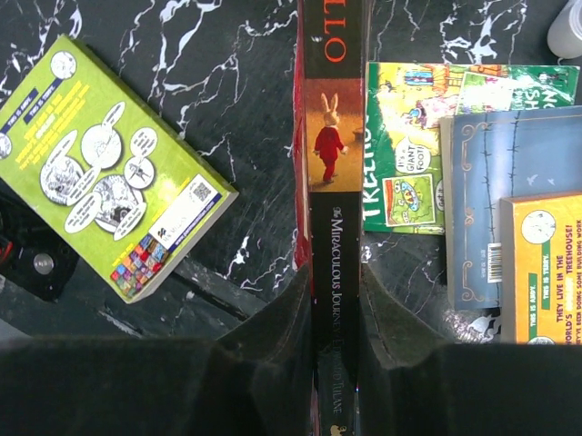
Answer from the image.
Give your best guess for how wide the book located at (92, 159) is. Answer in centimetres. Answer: Somewhere near 13.6 cm.
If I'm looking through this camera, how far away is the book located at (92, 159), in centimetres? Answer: That's 33.3 cm.
